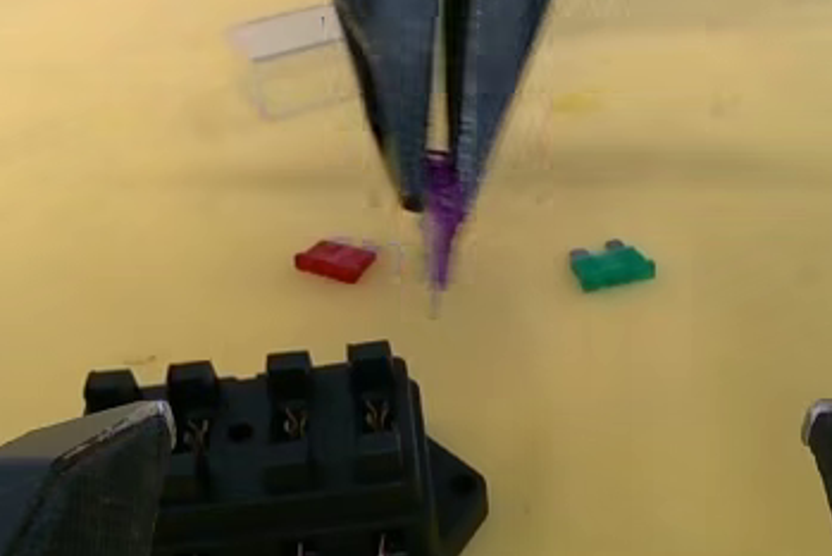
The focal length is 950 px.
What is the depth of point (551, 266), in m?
0.24
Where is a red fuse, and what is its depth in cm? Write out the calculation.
Location: (334, 263)
Endpoints: (302, 253), (367, 267)
Size in pixels = √((367 − 302)² + (267 − 253)²) = 66 px
Actual size ≈ 1.8 cm
Depth = focal length × actual size / size in pixels = 950 × 1.8 / 66 = 25.9 cm
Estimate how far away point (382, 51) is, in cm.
11.8
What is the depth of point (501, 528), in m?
0.17
